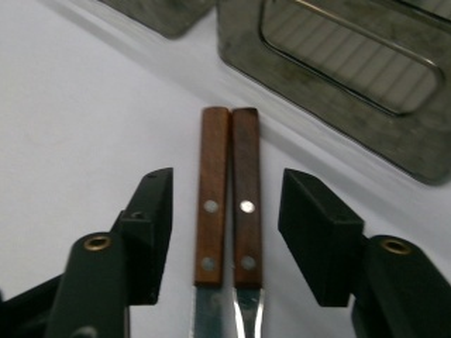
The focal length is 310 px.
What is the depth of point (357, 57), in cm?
19.2
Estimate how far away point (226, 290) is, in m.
0.138
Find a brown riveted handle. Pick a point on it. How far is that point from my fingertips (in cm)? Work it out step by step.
Where the fingertips would meet: pixel (221, 186), depth ≈ 11.2 cm
Brown riveted handle: pixel (216, 114), depth ≈ 17.0 cm
Ahead = object depth − fingertip depth = 17.0 − 11.2 = 5.8 cm
Right of the fingertips ≈ 0.2 cm
Down from the fingertips ≈ -3.7 cm
Distance = √(ahead² + right² + down²) = √(5.8² + 0.2² + (-3.7)²) = 6.9 cm
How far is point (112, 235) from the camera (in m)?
0.070
